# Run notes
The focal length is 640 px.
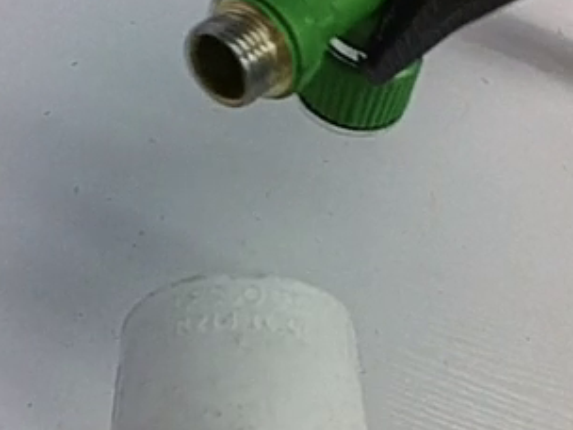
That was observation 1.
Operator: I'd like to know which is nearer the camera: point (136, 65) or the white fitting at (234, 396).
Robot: white fitting at (234, 396)
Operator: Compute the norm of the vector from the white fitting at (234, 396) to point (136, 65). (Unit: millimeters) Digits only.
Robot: 454
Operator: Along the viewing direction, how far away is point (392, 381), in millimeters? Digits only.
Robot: 365
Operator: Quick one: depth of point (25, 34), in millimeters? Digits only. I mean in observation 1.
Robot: 500
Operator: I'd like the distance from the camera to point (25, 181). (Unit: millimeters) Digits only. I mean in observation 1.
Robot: 413
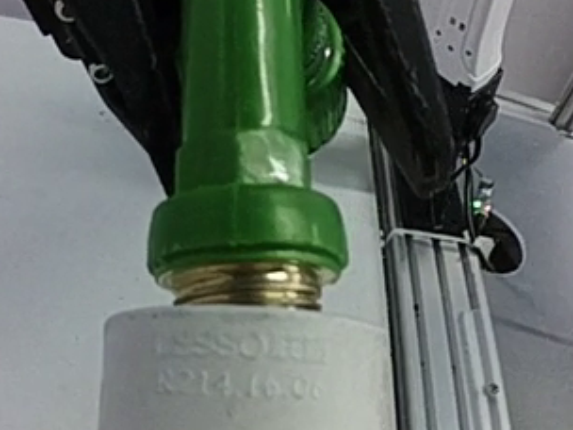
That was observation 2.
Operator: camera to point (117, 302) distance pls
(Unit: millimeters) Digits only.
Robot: 496
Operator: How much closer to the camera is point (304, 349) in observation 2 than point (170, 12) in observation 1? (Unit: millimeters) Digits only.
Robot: 468
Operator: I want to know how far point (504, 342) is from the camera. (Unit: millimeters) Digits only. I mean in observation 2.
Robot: 562
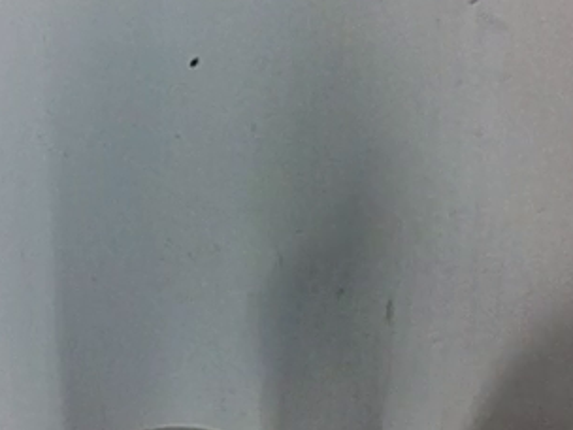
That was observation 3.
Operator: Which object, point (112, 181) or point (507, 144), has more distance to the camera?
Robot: point (112, 181)
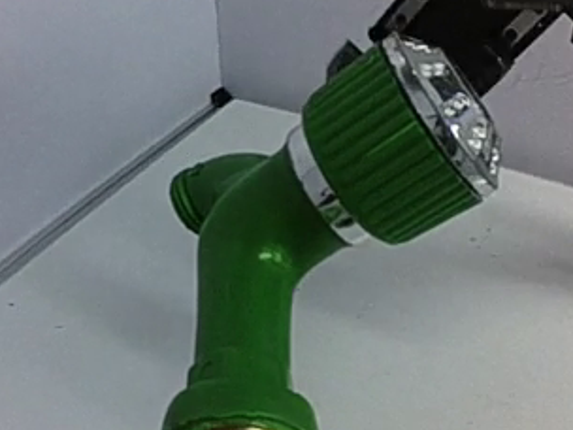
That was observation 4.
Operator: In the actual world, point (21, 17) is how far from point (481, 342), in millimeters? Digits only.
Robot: 557
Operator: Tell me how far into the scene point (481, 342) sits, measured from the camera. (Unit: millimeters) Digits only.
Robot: 558
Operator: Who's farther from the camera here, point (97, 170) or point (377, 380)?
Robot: point (97, 170)
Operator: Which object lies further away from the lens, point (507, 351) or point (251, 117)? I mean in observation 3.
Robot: point (251, 117)
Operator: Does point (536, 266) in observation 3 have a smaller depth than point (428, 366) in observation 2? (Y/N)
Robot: Y
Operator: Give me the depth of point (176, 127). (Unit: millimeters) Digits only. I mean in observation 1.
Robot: 458
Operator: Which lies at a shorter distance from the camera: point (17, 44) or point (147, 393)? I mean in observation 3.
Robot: point (147, 393)
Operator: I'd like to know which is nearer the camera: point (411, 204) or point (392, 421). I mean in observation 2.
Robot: point (392, 421)
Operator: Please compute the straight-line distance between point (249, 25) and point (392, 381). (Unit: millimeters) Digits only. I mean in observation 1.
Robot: 285
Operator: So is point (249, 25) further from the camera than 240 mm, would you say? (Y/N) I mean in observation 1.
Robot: N
